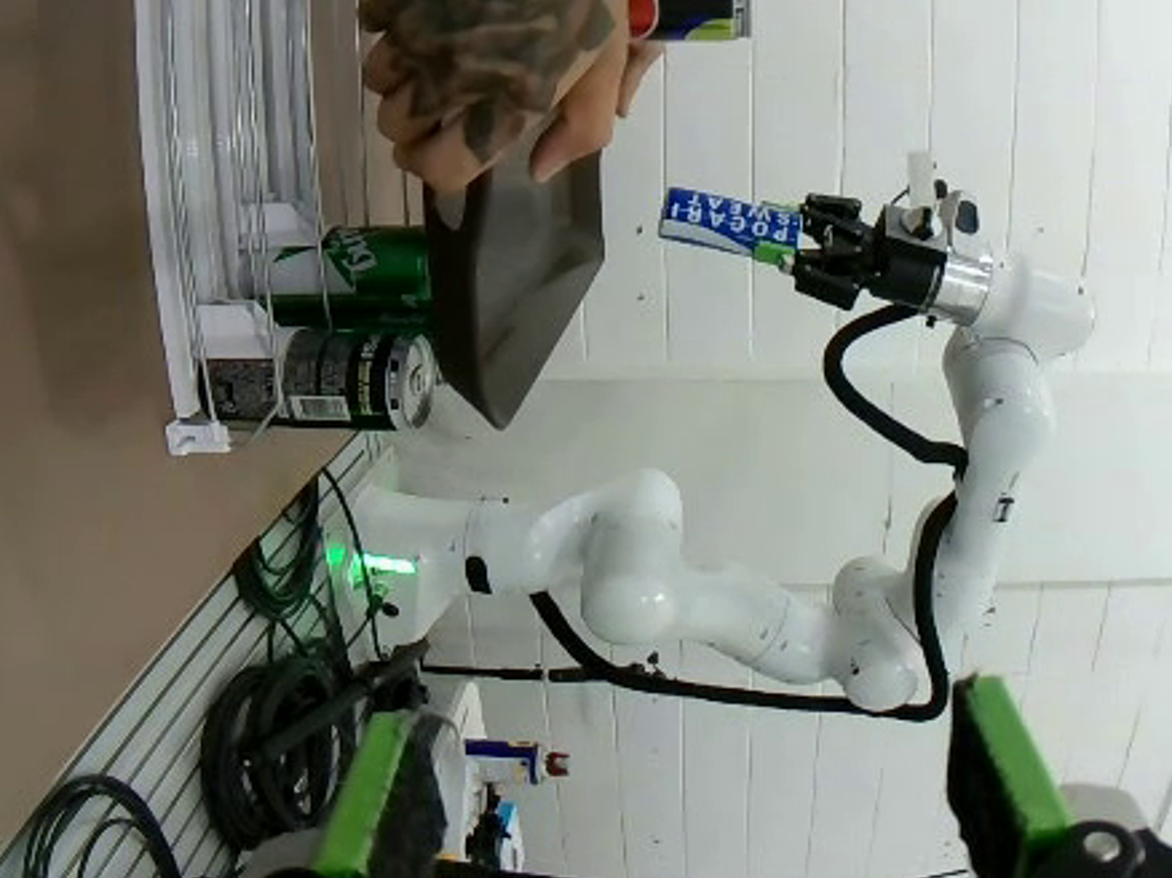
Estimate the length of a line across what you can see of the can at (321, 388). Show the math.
Physical size ~ 5.4 cm
Endpoints: (320, 428), (323, 331)
Size in the image = sqrt((323 - 320)**2 + (428 - 331)**2) = 97 px
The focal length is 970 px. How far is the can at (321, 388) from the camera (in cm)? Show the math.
Distance from the camera = focal length * physical size / size in the image = 970 * 5.4 / 97 = 54.0 cm
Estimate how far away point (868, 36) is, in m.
1.997
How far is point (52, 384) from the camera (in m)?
0.392
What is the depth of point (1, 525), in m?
0.353
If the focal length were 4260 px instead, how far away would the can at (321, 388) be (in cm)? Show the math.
Distance from the camera = focal length * physical size / size in the image = 4260 * 5.4 / 97 = 237.2 cm
